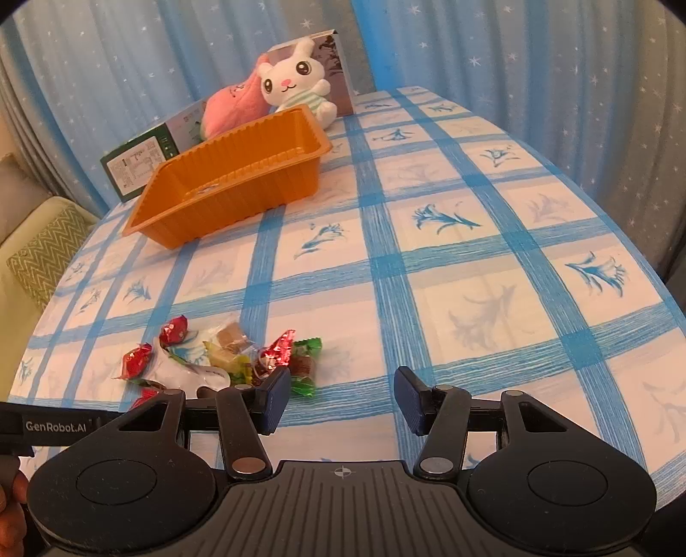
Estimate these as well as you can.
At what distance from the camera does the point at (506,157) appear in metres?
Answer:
0.341 meters
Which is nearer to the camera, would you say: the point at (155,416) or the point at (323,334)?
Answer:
the point at (155,416)
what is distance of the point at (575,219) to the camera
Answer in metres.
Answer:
0.243 meters
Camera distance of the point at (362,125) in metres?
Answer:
0.504 meters
